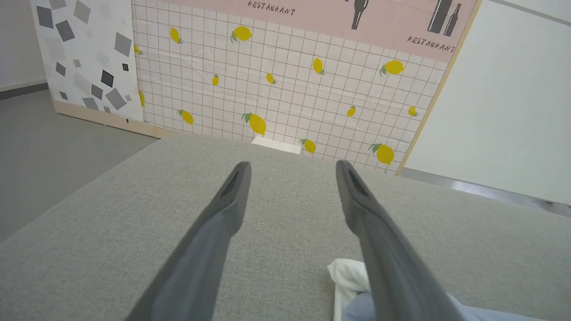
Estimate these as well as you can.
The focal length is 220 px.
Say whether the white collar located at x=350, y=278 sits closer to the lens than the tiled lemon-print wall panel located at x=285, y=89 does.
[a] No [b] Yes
b
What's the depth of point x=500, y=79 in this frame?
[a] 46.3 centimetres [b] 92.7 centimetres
b
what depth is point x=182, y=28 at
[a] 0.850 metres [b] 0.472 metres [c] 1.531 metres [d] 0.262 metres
a
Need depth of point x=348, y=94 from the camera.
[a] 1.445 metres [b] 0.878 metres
b
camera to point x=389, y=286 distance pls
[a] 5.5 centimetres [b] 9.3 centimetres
a
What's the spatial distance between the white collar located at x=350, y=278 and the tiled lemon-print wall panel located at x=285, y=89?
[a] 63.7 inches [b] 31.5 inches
b
